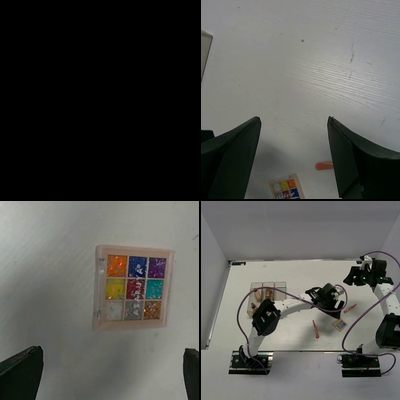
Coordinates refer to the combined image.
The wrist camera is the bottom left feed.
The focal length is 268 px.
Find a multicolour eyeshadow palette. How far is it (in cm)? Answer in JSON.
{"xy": [131, 286], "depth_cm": 23.5}
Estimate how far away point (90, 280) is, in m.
0.220
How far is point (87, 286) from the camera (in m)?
0.220
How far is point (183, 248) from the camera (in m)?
0.249
